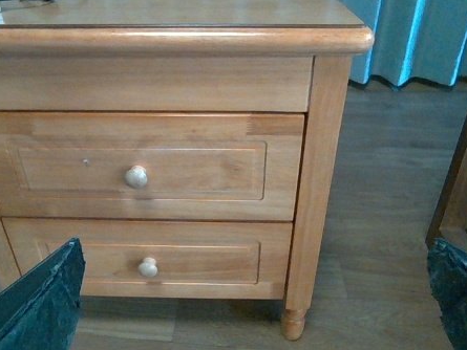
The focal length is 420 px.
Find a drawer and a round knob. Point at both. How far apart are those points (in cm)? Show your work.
Drawer: pixel (205, 260), depth ≈ 55.4 cm
Round knob: pixel (148, 265), depth ≈ 54.0 cm
Offset across the image ≈ 7.3 cm
Depth offset = 55.4 − 54.0 = 1.4 cm
Straight-line distance = √(offset across the image² + depth offset²) = √(7.3² + 1.4²) = 7.4 cm
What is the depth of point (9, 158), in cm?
47.5
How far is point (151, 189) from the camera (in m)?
0.491
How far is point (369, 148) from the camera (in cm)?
113.6
